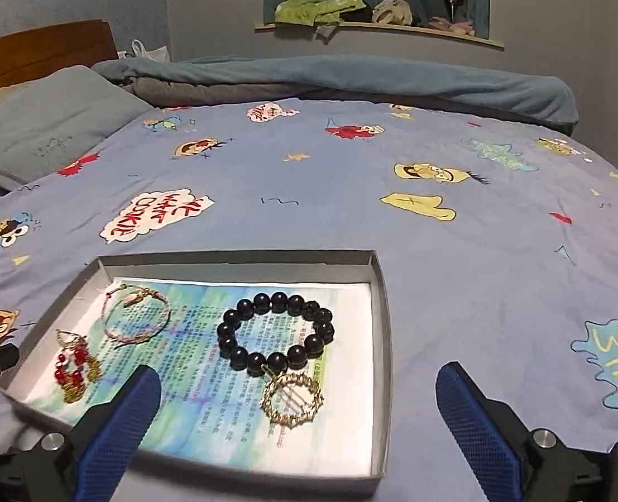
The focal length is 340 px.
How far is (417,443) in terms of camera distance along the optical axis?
175 millimetres

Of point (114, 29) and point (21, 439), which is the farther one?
point (114, 29)

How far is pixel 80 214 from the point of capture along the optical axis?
0.47m

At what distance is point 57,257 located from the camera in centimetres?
37.6

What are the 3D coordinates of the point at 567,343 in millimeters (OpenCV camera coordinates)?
(221, 74, 223)

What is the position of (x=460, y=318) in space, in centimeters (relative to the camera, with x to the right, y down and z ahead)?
(12.7, 5.4, 26.3)

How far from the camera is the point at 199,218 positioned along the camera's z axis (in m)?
0.43

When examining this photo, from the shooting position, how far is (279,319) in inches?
10.86

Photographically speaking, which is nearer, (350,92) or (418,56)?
(350,92)

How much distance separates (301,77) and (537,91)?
2.662 feet

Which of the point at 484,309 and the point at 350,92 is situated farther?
the point at 350,92

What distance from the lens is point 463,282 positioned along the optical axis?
0.30 metres

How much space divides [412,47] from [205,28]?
4.557 ft

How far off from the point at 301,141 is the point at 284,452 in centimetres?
61.6

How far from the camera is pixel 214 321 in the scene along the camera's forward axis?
0.909 feet

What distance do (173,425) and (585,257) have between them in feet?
1.52

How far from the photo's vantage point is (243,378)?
22.8 centimetres

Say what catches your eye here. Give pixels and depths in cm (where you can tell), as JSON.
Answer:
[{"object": "blue cartoon bedspread", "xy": [465, 255], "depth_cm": 33.6}, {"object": "pink cord bracelet", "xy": [135, 319]}, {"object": "shallow grey tray", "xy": [379, 356]}, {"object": "black bead bracelet", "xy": [273, 333]}, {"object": "rolled blanket", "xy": [356, 80], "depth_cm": 104.0}]
